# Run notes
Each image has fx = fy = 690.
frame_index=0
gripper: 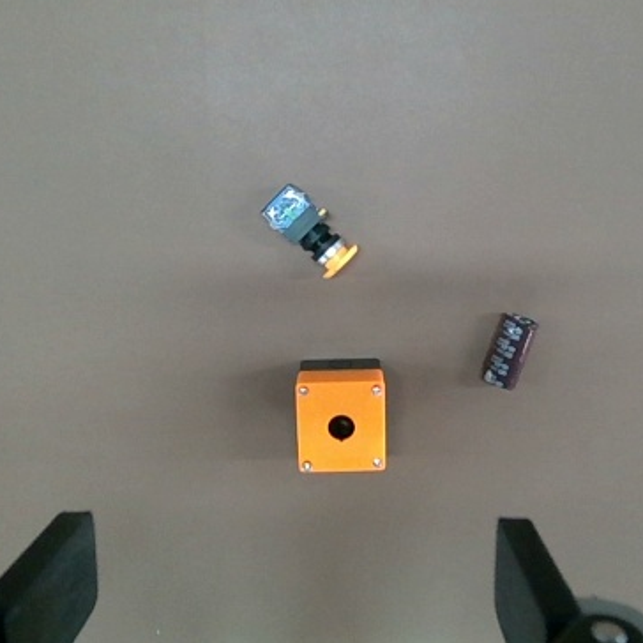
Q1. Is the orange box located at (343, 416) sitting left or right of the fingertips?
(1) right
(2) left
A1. 1

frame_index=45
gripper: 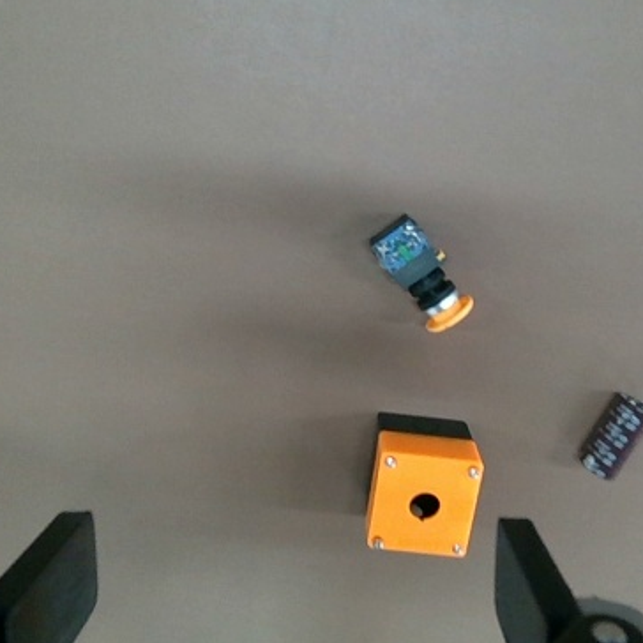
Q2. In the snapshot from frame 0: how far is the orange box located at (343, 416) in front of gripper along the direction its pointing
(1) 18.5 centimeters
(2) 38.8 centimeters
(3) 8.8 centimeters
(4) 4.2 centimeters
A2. 2

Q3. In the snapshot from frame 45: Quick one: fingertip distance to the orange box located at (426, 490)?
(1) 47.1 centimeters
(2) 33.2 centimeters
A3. 2

